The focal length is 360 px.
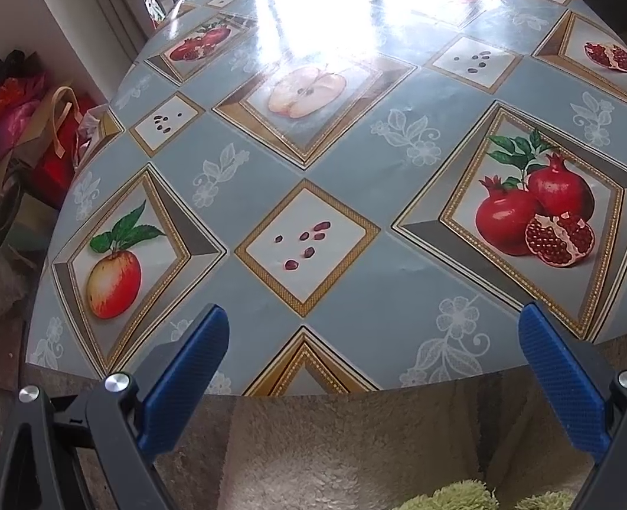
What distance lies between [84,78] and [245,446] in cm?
126.5

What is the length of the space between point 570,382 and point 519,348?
0.322 ft

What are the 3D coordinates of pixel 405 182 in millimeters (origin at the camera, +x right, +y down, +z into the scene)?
(57, -45, 218)

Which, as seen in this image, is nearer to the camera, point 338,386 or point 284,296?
point 338,386

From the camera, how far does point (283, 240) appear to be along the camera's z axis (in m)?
0.225

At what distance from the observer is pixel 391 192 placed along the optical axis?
217 millimetres

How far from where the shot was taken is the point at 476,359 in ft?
0.532

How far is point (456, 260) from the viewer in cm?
18.7

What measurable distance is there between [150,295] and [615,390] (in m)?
0.251

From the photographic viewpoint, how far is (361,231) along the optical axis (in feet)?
0.695

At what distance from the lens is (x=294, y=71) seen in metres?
0.303

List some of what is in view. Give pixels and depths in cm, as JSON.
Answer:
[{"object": "fruit-print table", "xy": [374, 127], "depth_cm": 24.5}]

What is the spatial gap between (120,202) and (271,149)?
14.4 centimetres

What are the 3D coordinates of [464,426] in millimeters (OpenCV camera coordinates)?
(72, 90, 159)

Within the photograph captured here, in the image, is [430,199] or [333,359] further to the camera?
[430,199]

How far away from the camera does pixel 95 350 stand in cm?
22.5

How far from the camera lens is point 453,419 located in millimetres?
162
